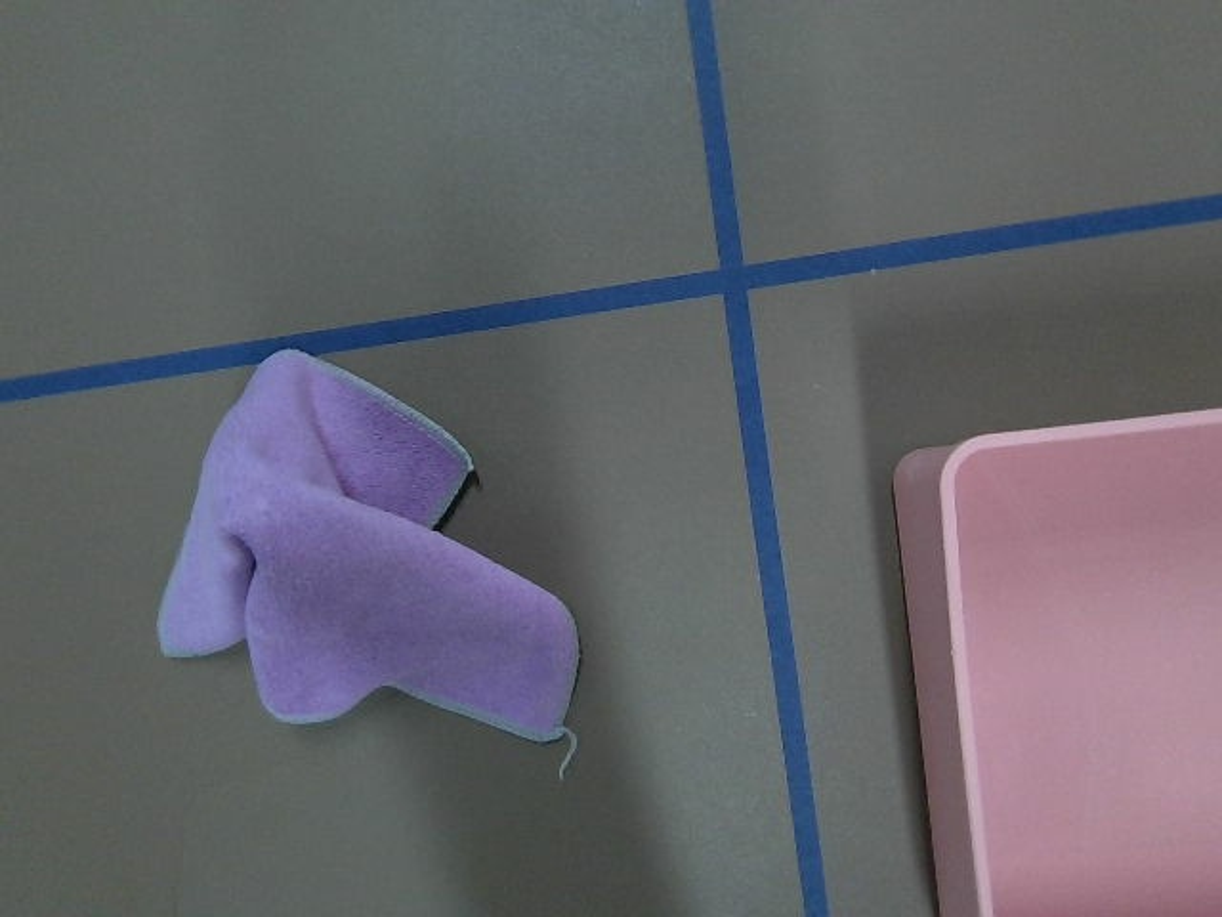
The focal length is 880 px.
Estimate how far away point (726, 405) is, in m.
0.370
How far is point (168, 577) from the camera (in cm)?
39.2
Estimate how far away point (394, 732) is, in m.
0.388
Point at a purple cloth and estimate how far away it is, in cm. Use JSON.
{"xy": [312, 558], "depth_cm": 30.1}
